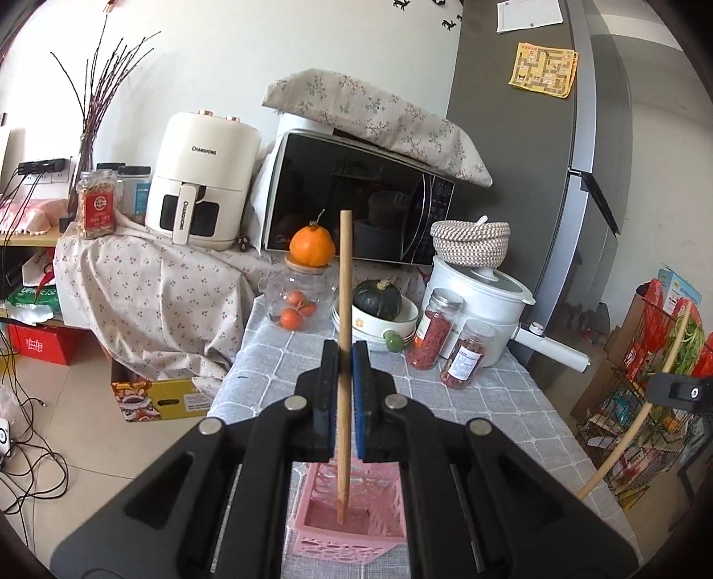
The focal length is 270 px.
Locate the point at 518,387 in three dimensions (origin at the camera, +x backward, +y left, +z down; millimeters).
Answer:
(-453, -359, 221)

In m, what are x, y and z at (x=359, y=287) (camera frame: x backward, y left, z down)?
(-0.520, -0.029, 0.014)

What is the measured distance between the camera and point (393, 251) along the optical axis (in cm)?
66.8

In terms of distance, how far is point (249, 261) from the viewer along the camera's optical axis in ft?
1.825

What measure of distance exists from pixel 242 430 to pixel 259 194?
551mm

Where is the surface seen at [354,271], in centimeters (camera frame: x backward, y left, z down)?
(-67.0, -2.5, -2.3)

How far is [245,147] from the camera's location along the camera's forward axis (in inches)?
19.90

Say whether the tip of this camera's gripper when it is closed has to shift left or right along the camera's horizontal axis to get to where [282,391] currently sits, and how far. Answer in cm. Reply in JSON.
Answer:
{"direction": "left", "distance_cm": 8.5}

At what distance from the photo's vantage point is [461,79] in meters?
0.779

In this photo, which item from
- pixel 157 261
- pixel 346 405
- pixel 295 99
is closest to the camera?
pixel 346 405

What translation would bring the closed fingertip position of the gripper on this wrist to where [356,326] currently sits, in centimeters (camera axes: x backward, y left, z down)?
(-35.4, -2.2, 4.8)

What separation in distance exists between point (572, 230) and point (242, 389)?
0.764 m

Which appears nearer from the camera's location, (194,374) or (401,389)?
(401,389)

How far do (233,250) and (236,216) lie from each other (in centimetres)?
7.9

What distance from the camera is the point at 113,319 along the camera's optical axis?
0.420 meters

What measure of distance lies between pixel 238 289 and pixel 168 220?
0.693 ft

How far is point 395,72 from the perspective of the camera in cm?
74.9

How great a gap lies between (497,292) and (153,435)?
31.37 inches

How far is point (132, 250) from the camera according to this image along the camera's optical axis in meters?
0.435

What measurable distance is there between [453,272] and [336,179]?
29.3cm

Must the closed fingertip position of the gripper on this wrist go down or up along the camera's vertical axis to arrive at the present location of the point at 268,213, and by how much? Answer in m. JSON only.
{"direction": "up", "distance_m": 0.163}

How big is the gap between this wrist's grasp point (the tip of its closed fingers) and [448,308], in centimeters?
34.8

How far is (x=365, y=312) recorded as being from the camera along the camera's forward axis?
473 mm

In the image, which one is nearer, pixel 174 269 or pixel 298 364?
pixel 298 364

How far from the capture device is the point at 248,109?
25.49 inches

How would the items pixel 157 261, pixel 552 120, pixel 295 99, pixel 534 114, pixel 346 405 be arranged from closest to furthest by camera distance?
pixel 346 405
pixel 295 99
pixel 157 261
pixel 552 120
pixel 534 114

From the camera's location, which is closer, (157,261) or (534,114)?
(157,261)
